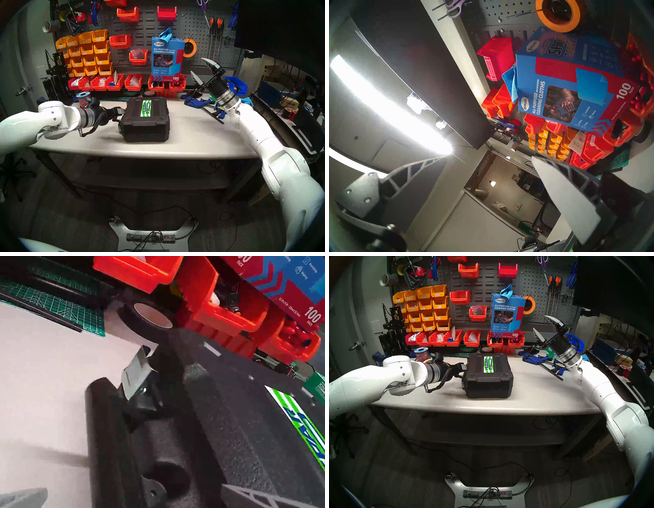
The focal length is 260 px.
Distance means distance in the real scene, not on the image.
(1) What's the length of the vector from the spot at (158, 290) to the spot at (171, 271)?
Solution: ~10.3 inches
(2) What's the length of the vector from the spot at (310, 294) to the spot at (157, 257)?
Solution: ~8.9 inches
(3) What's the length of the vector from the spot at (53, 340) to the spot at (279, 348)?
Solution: ~13.8 inches
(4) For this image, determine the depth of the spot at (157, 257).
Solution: ~14.6 inches
